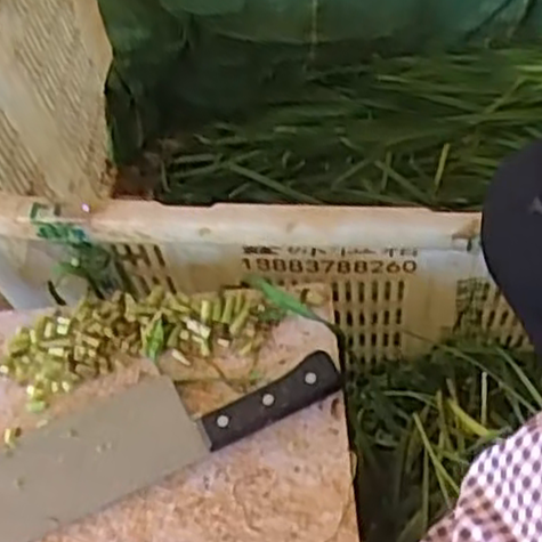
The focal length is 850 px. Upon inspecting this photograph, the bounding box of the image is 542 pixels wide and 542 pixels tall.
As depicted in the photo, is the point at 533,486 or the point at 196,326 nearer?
the point at 533,486

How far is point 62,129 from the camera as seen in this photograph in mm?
923

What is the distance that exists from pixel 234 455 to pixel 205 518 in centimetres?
4.4

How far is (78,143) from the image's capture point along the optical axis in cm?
95.7

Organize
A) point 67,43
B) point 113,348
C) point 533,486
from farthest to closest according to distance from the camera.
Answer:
1. point 67,43
2. point 113,348
3. point 533,486

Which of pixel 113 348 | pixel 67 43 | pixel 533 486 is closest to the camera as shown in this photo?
pixel 533 486

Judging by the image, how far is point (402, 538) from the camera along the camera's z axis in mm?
582

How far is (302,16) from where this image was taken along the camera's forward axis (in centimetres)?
92.4

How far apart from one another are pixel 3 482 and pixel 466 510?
0.307 meters

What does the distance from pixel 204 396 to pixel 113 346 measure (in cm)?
7.3

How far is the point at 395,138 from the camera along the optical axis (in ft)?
2.993

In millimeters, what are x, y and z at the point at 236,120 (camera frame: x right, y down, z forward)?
(-37, -175, 1023)

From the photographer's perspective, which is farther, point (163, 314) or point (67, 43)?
point (67, 43)

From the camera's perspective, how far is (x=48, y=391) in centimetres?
58.9

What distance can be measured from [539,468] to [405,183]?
562 millimetres

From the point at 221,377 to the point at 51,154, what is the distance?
16.02 inches

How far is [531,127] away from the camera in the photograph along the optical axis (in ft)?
2.993

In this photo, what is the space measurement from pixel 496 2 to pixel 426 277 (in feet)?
1.305

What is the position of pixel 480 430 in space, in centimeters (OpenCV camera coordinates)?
(14.9, 11.4, 58.4)

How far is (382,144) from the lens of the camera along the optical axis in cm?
90.9

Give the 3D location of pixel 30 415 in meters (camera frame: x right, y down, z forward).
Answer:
(-0.157, 0.097, 0.582)

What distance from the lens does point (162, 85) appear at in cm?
99.6
